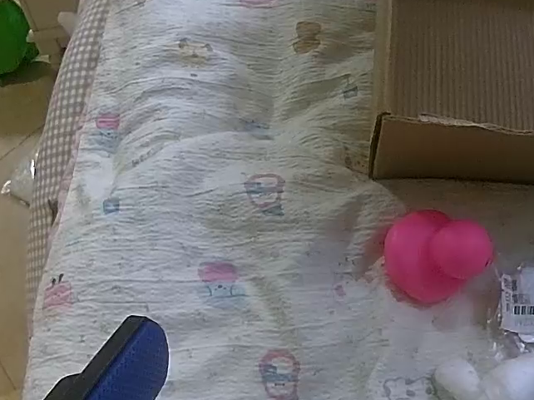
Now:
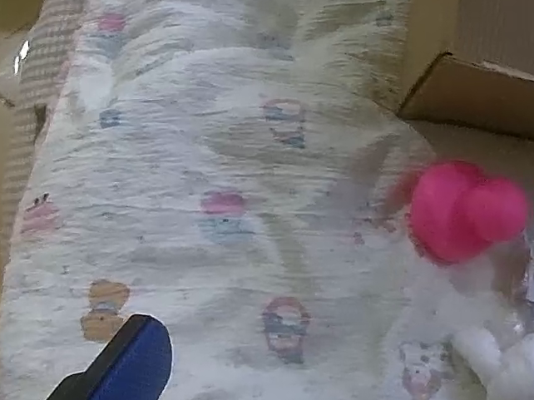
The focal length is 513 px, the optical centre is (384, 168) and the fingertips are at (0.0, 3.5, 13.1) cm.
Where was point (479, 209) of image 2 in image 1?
[442, 250]
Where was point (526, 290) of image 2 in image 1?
[500, 320]
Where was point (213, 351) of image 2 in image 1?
out of view
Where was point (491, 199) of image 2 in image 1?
[453, 240]
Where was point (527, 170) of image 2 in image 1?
[495, 210]
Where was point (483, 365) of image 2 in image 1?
[463, 393]
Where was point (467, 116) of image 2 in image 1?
[432, 169]
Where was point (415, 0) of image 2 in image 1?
[374, 69]
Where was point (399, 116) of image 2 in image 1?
[371, 177]
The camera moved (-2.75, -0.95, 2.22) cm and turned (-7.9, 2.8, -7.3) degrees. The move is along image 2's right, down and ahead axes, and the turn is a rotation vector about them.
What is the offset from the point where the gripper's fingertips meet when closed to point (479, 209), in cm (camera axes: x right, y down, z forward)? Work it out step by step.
Same point in image 1: (442, 250)
Lens distortion: small
Corrected for the turn = (442, 250) rotated by (7.9, -2.8, 7.3) degrees = (410, 184)
Parallax in x = 410 - 479 = -69 px
Pixels from centre = 410 - 384 = 26 px
Depth = (focal length × move right - pixels from centre × move ahead) / parallax = (513 × (-2.75) - 26 × 2.22) / (-69) = (-1410.75 - 57.72) / (-69) = -1468.47 / (-69) = 21.3 cm
Right of the camera = (x - centre x) × depth / focal length = (479 - 384) × 21.3 / 513 = 3.9 cm
Down from the camera = (y - centre y) × depth / focal length = (209 - 168) × 21.3 / 513 = 1.7 cm
From the fingertips = (right, down, depth) - fingertips = (3.9, 1.7, 21.3) - (0.0, 3.5, 13.1) = (3.9, -1.8, 8.2) cm
If I closed now, would that point be between the fingertips? no
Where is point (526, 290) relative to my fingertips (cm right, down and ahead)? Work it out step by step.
Same point in image 1: (500, 320)
Lens distortion: small
Corrected for the turn = (500, 320) rotated by (7.9, -2.8, 7.3) degrees = (456, 256)
Parallax in x = 456 - 526 = -70 px
Pixels from centre = 456 - 384 = 72 px
Depth = (focal length × move right - pixels from centre × move ahead) / parallax = (513 × (-2.75) - 72 × 2.22) / (-70) = (-1410.75 - 159.84) / (-70) = -1570.59 / (-70) = 22.4 cm
Right of the camera ≈ 6.5 cm
Down from the camera ≈ 5.6 cm
From the fingertips = (right, down, depth) - fingertips = (6.5, 5.6, 22.4) - (0.0, 3.5, 13.1) = (6.5, 2.1, 9.3) cm
If I closed now, would that point be between the fingertips? no
